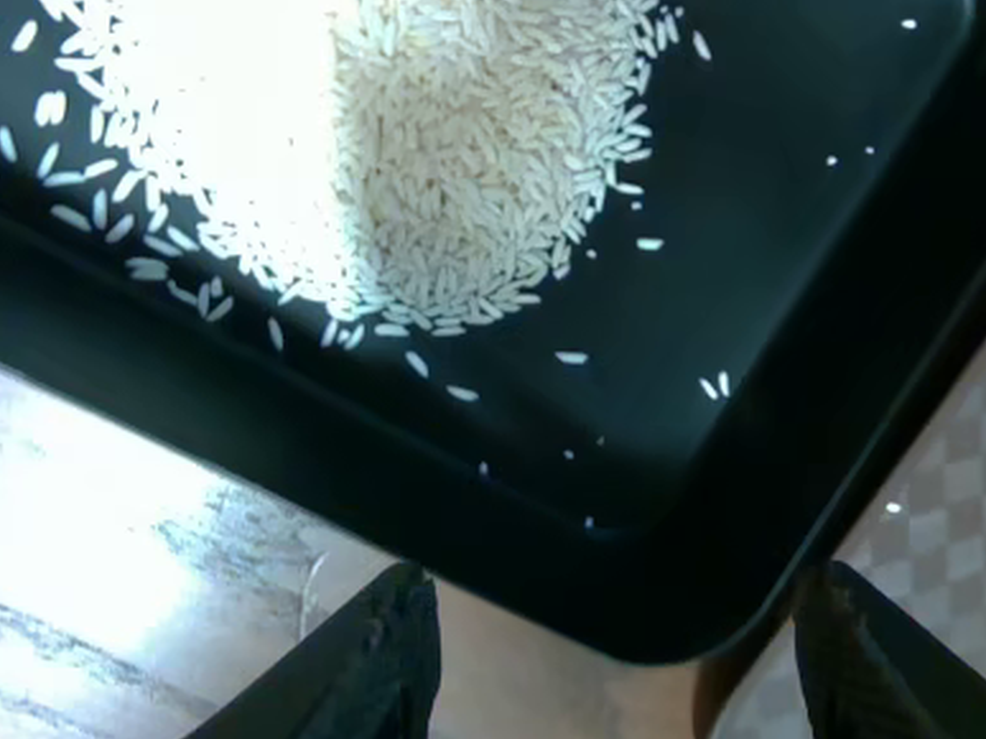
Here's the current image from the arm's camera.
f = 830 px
- Is the black tray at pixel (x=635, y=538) less than 5 cm away from the gripper tips or not?
- No
